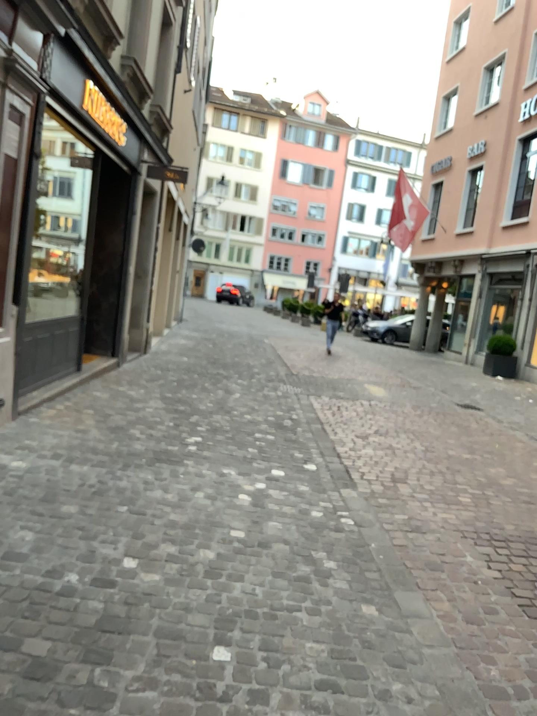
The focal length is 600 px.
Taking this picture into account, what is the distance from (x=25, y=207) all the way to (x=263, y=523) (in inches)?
118

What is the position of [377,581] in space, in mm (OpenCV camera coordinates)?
(551, 1161, 3014)

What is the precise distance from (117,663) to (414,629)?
1278 millimetres

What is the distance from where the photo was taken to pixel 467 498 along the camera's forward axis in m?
4.58

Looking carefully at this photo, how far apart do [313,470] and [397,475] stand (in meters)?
0.70

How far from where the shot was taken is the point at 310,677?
216 centimetres

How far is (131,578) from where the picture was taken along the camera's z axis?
8.68 ft

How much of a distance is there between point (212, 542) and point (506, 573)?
63.3 inches

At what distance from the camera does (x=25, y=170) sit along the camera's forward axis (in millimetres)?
4539

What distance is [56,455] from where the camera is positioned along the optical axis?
412 cm

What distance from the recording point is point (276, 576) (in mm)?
2898

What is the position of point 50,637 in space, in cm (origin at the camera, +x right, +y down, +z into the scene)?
(-78, 103, 215)

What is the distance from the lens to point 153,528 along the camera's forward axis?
3221 mm

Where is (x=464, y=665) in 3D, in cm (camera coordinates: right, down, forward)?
(78, 126, 239)

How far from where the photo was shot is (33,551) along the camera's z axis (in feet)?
9.00

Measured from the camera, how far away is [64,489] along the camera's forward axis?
11.6 ft
